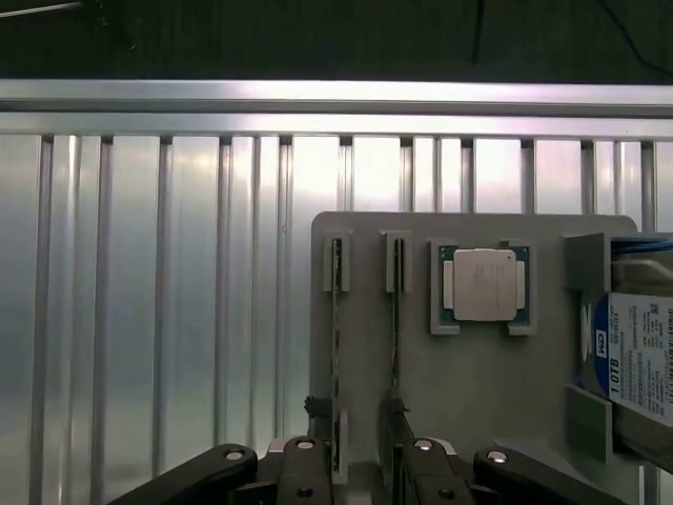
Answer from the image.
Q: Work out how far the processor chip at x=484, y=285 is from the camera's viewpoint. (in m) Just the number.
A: 0.246
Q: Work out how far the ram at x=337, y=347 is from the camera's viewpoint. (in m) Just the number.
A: 0.256
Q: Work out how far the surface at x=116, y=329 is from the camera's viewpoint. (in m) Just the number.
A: 0.271
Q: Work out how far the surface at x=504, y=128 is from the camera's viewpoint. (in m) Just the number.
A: 0.272
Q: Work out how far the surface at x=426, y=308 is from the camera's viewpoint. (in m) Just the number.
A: 0.258
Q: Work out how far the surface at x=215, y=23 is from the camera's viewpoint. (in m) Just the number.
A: 1.115
